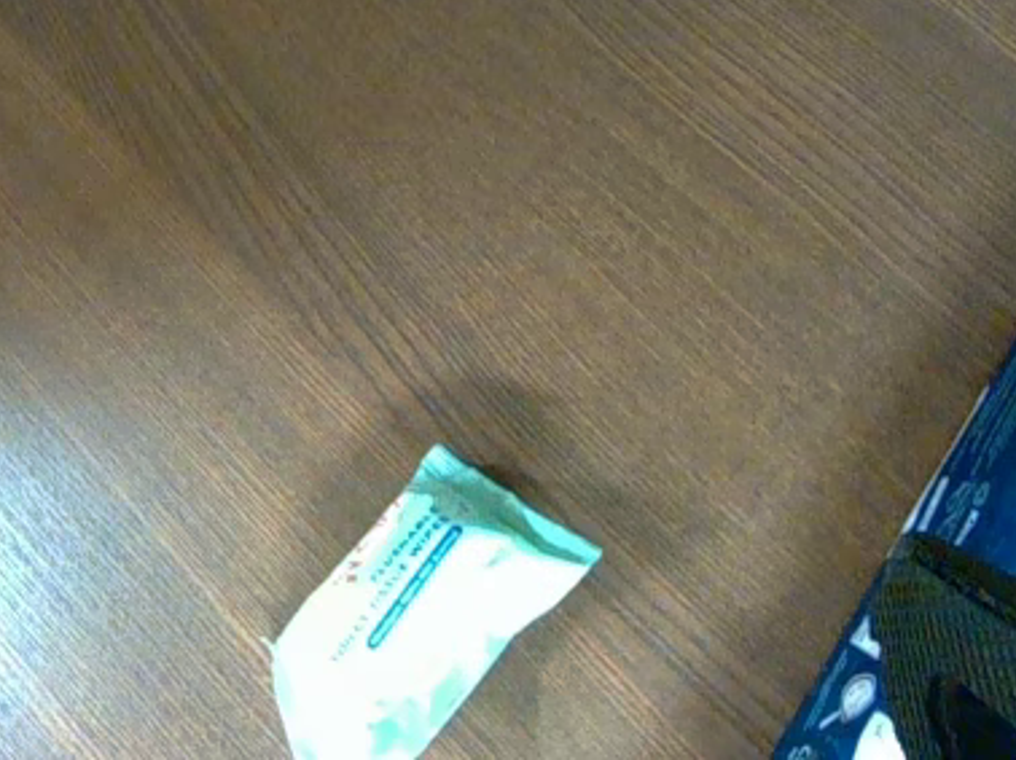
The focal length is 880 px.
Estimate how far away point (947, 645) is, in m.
0.069
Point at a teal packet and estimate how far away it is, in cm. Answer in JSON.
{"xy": [460, 567], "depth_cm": 28.8}
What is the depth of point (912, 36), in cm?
35.5
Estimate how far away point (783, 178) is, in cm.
34.9
